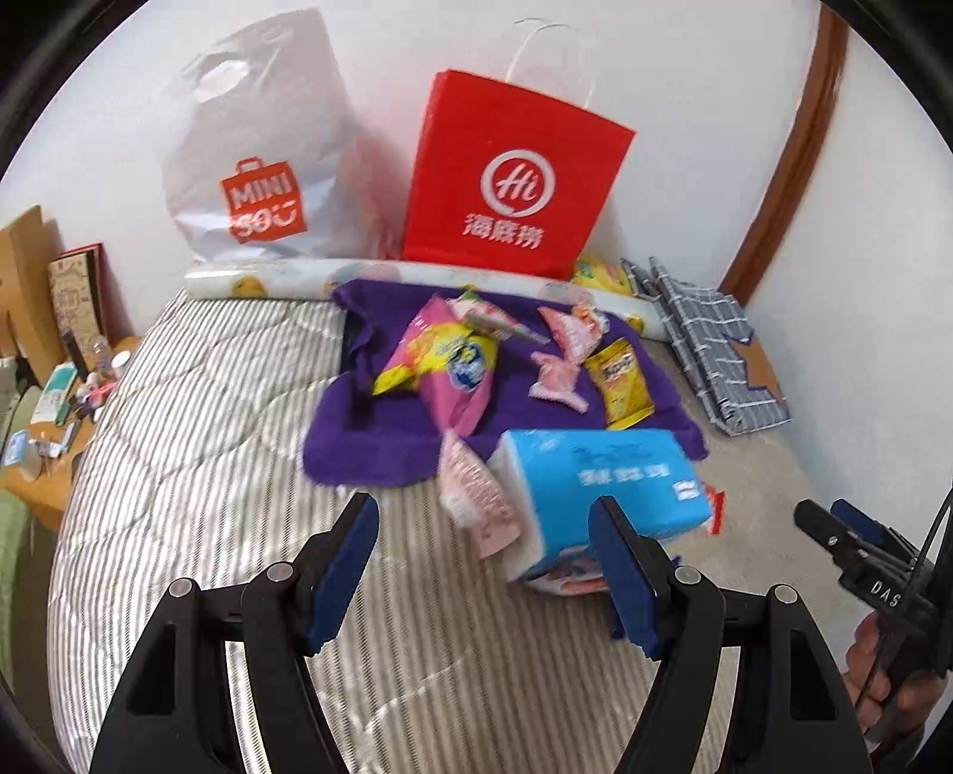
closer to camera: the red paper bag at (514, 170) or the purple cloth at (362, 439)? Answer: The purple cloth
Between the pale pink packet at (475, 498) and the yellow packet at (613, 369), what's closest to the camera? Answer: The pale pink packet
Calculate the distance from the purple cloth at (362, 439) to the yellow packet at (613, 369). Answer: 24.0 cm
What length does the pale pink packet at (475, 498) have? Answer: 7.3 cm
